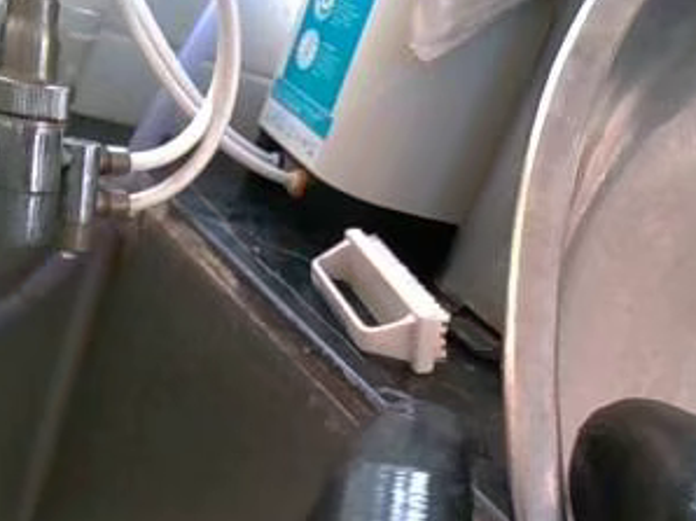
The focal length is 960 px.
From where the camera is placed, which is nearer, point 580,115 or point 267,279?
point 580,115

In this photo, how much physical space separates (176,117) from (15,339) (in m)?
0.131

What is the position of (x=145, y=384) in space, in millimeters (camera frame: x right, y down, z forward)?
(-89, 55, 419)

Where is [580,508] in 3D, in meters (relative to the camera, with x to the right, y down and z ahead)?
(0.025, 0.026, 0.095)

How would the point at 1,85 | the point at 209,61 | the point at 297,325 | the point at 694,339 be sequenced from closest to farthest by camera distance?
the point at 694,339, the point at 1,85, the point at 297,325, the point at 209,61

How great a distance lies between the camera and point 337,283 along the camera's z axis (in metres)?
0.389

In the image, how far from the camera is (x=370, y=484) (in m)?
0.074

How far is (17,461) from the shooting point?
19.05 inches

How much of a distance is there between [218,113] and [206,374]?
103 mm

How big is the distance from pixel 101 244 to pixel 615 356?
1.144 feet

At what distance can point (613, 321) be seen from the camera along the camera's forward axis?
131 millimetres

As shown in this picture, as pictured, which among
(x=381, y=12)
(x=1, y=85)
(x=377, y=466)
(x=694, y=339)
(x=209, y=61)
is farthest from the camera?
(x=209, y=61)

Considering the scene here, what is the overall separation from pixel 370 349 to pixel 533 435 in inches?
10.45

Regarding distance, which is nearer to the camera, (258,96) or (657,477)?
(657,477)

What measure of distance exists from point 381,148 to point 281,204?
0.070m

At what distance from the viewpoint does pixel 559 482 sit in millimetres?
82

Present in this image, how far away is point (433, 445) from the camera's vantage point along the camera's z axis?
8.1cm

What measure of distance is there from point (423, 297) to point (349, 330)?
0.032 meters

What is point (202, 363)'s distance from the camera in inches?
15.21

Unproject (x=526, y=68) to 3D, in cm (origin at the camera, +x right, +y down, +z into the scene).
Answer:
(8.1, -8.7, 42.6)

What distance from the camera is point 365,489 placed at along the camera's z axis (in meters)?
0.073

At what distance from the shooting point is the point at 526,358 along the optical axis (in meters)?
0.087

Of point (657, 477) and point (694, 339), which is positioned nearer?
point (657, 477)
